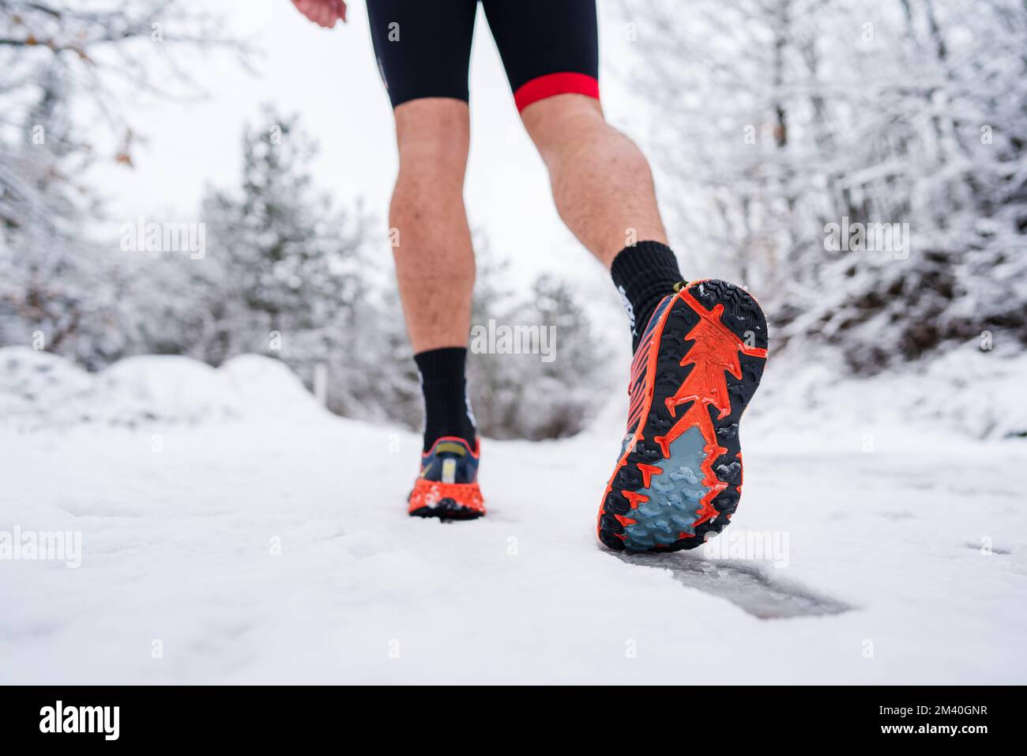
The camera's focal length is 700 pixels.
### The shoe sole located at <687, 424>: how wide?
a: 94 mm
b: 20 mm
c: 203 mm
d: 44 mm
a

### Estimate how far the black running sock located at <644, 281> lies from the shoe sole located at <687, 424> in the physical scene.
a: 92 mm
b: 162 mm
b

